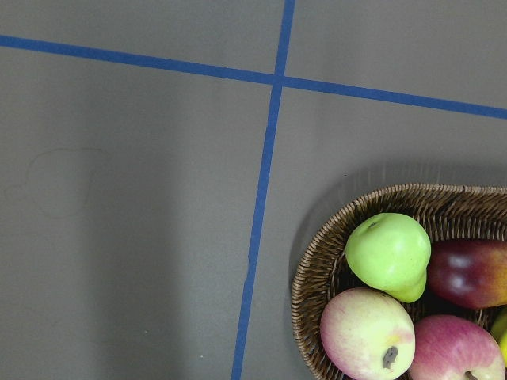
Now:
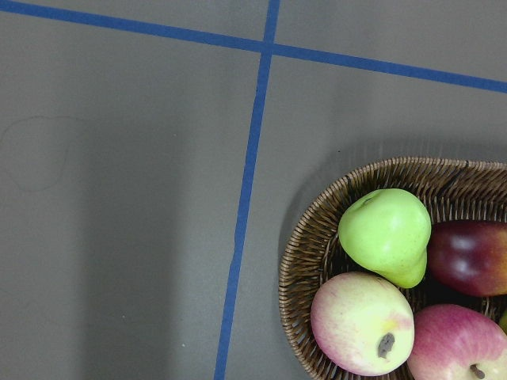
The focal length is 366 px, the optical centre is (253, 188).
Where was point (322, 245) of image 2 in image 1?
[329, 263]
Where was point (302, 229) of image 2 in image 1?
[312, 252]
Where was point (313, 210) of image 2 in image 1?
[322, 234]
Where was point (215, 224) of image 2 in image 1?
[231, 245]
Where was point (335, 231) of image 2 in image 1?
[342, 249]
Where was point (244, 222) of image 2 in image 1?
[257, 243]
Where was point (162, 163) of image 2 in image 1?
[180, 189]
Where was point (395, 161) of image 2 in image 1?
[398, 188]
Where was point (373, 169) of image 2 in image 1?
[378, 195]
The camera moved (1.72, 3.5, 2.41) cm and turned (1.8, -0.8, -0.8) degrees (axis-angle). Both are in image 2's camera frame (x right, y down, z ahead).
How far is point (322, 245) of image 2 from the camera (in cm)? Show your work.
Match in image 1: (329, 263)
Lens distortion: small
With the camera's turn undone = (329, 263) rotated by (-1.8, 0.8, 0.8) degrees = (334, 276)
Shift in y = 276 - 245 = 31 px
Pixels from centre = 276 - 188 = 88 px
Depth = (focal length × move down - pixels from centre × move ahead) / shift = (366 × 3.5 - 88 × 2.41) / 31 = (1281 - 212.08) / 31 = 1068.92 / 31 = 34.5 cm
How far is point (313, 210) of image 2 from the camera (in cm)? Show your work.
Match in image 1: (322, 234)
Lens distortion: small
With the camera's turn undone = (322, 234) rotated by (-1.8, 0.8, 0.8) degrees = (327, 247)
Shift in y = 247 - 210 = 37 px
Pixels from centre = 247 - 188 = 59 px
Depth = (focal length × move down - pixels from centre × move ahead) / shift = (366 × 3.5 - 59 × 2.41) / 37 = (1281 - 142.19) / 37 = 1138.81 / 37 = 30.8 cm
